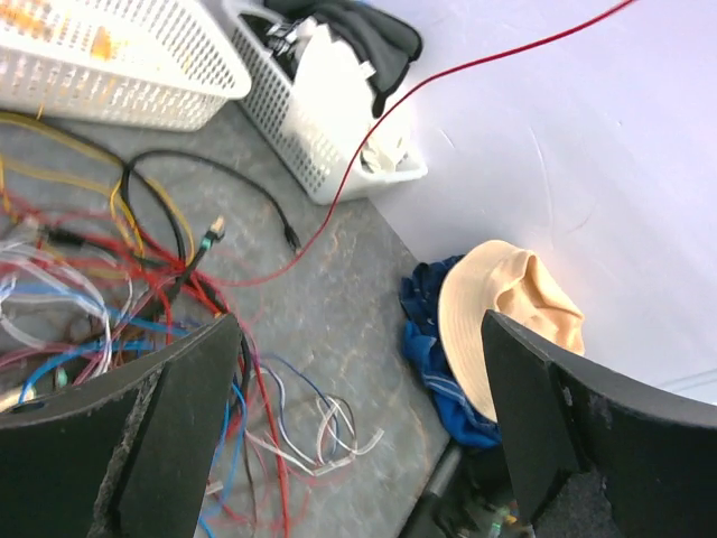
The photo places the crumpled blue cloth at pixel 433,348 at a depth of 57cm.
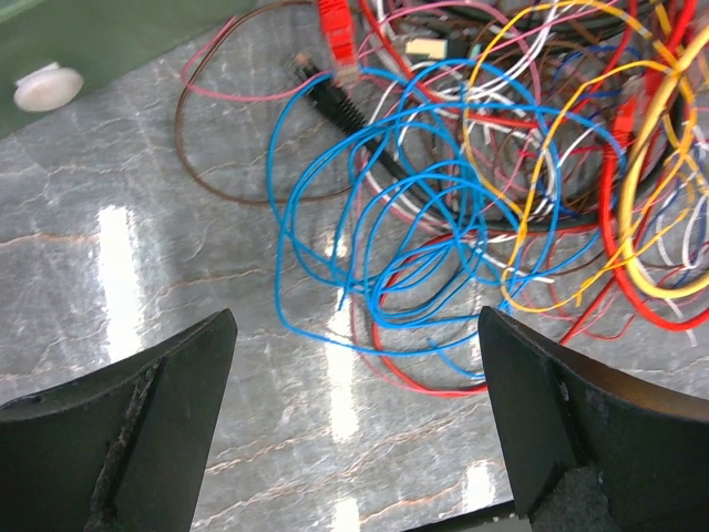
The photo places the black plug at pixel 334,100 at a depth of 20cm.
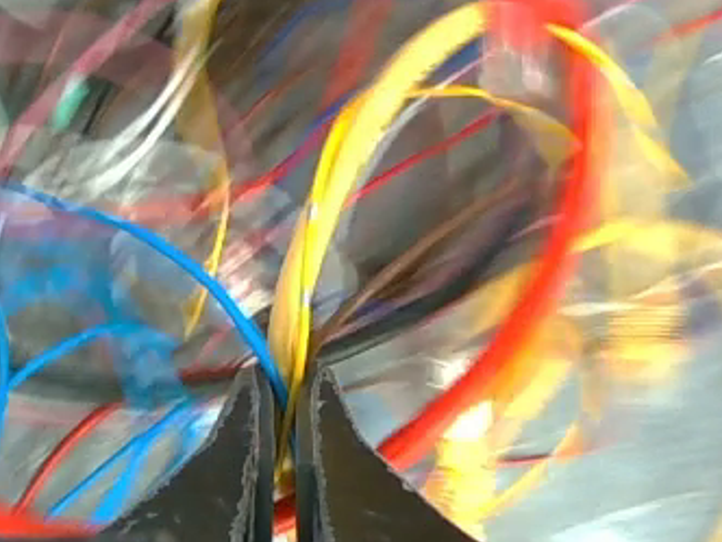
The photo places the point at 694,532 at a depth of 34cm.
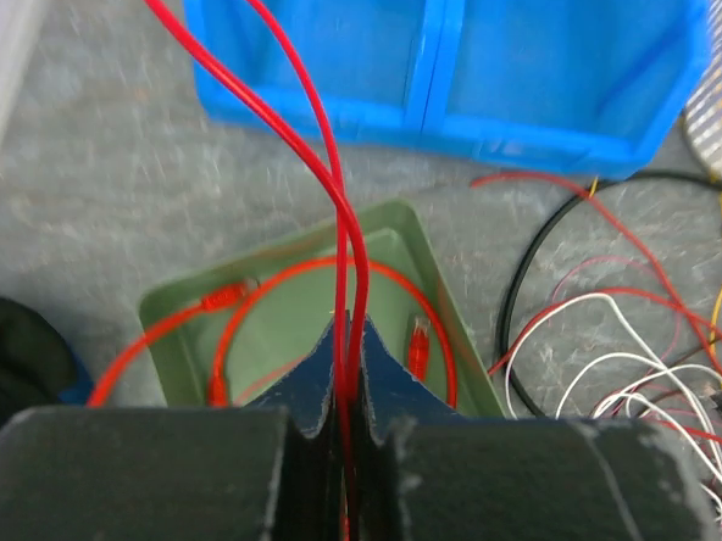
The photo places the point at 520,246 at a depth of 36cm.
